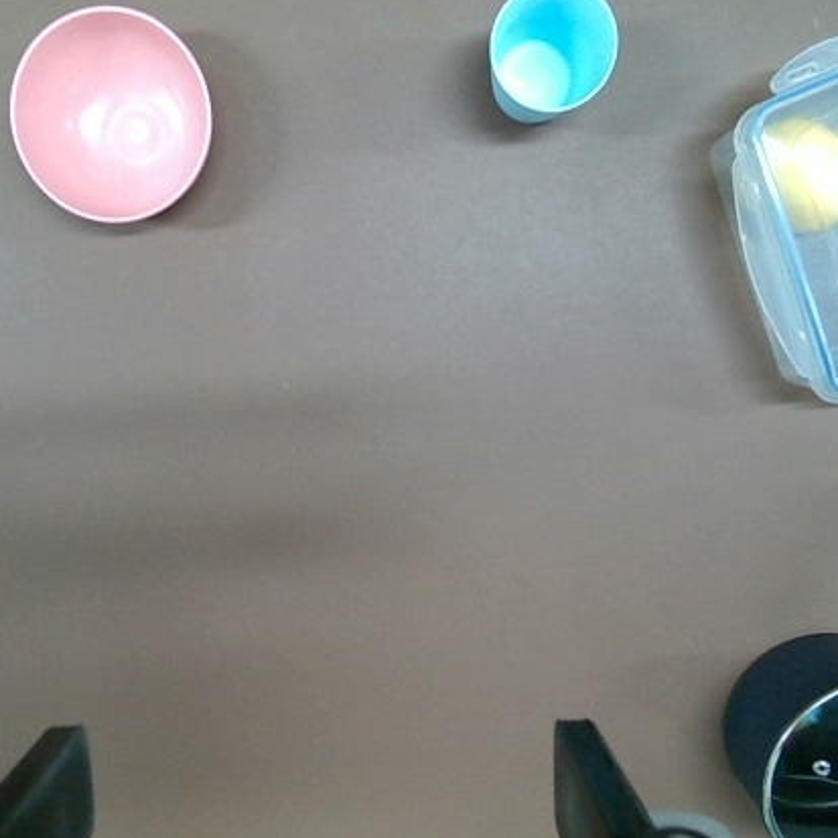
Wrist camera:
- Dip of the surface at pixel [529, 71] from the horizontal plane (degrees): 2
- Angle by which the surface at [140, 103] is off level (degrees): 8
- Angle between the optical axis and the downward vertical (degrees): 9
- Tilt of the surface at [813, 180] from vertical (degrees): 78
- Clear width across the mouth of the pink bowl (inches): 5
